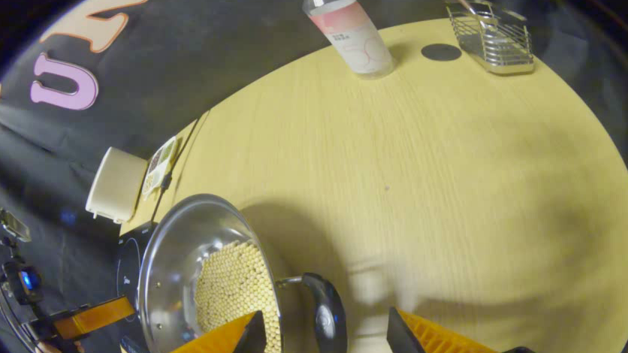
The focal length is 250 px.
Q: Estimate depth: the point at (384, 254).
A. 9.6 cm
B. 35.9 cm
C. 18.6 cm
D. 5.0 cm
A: C
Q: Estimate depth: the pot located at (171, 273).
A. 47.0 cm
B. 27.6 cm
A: B
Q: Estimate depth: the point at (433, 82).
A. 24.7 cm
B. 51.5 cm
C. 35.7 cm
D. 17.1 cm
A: A
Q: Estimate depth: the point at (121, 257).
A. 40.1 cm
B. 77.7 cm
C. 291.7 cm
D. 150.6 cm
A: A
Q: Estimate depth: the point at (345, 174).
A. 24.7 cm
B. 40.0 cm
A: A
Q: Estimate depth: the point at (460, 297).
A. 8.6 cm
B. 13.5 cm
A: B
